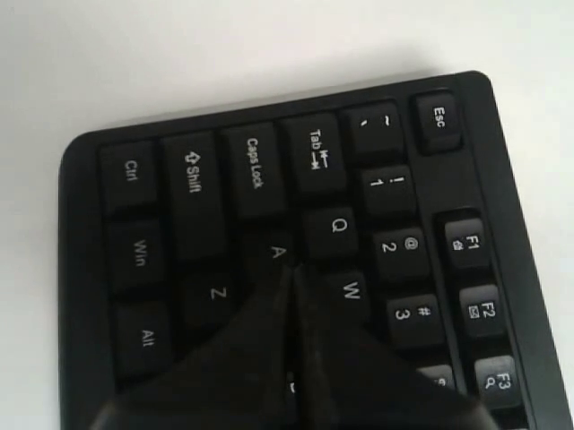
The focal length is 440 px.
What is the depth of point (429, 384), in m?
0.06
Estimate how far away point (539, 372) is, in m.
0.12
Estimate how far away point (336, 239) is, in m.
0.13
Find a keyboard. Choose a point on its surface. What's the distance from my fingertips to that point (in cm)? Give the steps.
Where the fingertips would meet: pixel (292, 321), depth ≈ 12.0 cm
Keyboard: pixel (379, 185), depth ≈ 13.0 cm
Forward = object depth - fingertip depth = 13.0 - 12.0 = 1.0 cm
Right of the fingertips ≈ 2.6 cm
Down from the fingertips ≈ -3.7 cm
Distance = √(forward² + right² + down²) = √(1.0² + 2.6² + (-3.7)²) = 4.6 cm
